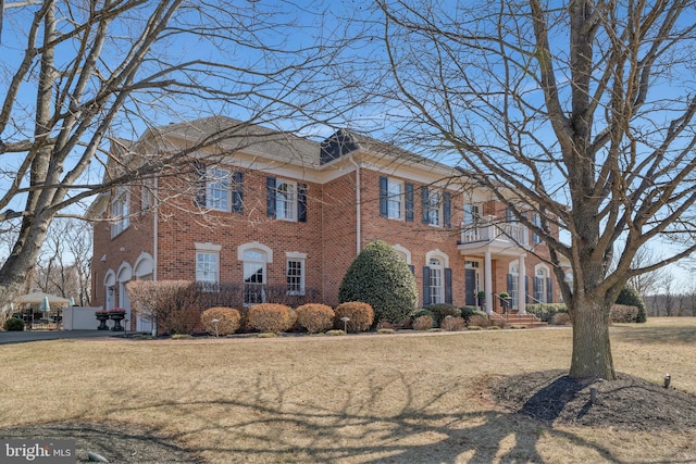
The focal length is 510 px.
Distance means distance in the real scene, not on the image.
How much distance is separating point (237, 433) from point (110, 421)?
5.29ft

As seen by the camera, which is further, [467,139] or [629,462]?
[467,139]

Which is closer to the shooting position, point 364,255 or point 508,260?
point 364,255

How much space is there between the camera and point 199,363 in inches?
361

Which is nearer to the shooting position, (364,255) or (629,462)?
(629,462)

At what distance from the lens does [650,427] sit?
19.8 feet

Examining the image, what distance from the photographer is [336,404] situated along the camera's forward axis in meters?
6.97

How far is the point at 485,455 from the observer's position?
5348 mm

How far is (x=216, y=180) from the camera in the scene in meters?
6.17

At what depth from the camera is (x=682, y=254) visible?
650cm

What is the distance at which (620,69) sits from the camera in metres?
5.73

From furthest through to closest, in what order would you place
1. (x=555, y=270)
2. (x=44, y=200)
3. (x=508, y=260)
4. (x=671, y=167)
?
(x=508, y=260) → (x=555, y=270) → (x=671, y=167) → (x=44, y=200)

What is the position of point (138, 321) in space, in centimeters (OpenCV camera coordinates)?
(-714, 304, 1755)

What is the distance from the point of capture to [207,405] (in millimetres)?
6812

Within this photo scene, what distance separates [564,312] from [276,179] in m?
14.0

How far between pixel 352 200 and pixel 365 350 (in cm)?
802

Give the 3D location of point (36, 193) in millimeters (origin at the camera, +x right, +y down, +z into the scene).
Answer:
(-3215, -393, 5305)

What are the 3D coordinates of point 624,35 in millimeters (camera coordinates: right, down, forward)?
(3491, -2483, 6484)

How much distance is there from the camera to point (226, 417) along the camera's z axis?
6.39 meters

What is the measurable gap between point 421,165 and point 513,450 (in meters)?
14.4

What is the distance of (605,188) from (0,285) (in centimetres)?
731

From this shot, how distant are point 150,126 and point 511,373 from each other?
6.77 m

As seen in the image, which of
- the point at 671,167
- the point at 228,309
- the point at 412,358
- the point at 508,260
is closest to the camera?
the point at 671,167
